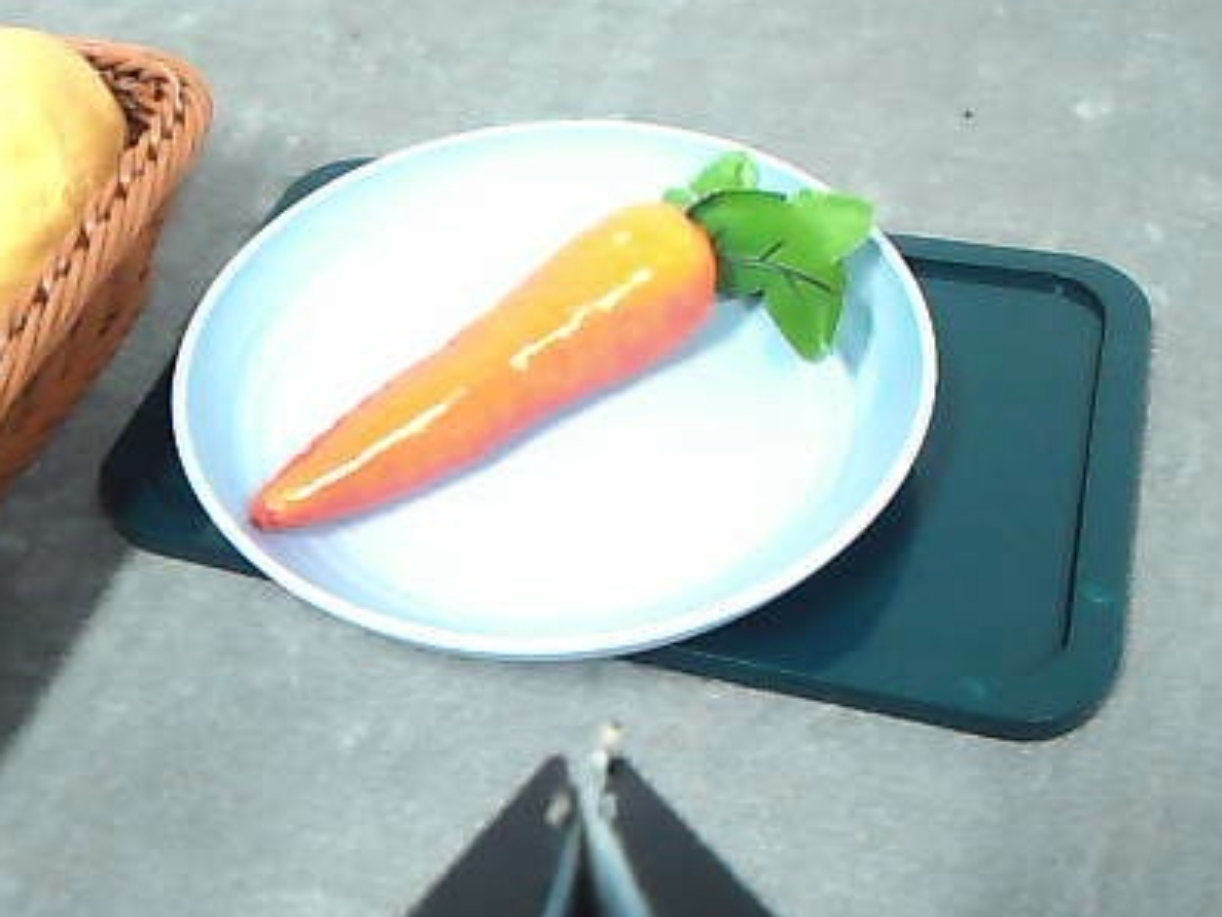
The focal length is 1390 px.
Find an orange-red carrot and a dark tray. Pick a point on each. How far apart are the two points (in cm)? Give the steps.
Orange-red carrot: pixel (631, 288), depth: about 36.0 cm
Dark tray: pixel (973, 612), depth: about 33.4 cm
Difference across the image: about 11.6 cm
Depth difference = 36.0 - 33.4 = 2.6 cm
Straight-line distance = sqrt(difference across the image^2 + depth difference^2) = sqrt(11.6^2 + 2.6^2) = 11.9 cm
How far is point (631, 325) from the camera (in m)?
0.362
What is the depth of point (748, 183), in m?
0.386
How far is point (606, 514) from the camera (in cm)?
35.5
